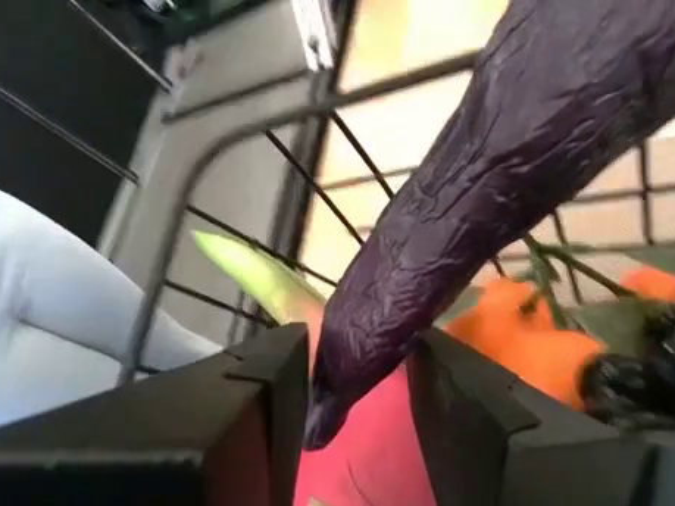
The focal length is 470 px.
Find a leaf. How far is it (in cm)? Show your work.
Pixel: (269, 281)
Endpoints: (242, 287), (271, 256)
Span in the image = √((271 − 242)² + (287 − 256)²) = 42 px
Actual span ≈ 1.5 cm
Distance from the camera = focal length × actual span / span in the image = 470 × 1.5 / 42 = 16.8 cm
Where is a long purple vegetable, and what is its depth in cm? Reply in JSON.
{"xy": [599, 66], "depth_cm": 7.0}
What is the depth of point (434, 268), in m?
0.084
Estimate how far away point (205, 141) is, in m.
2.080
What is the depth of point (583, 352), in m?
0.123
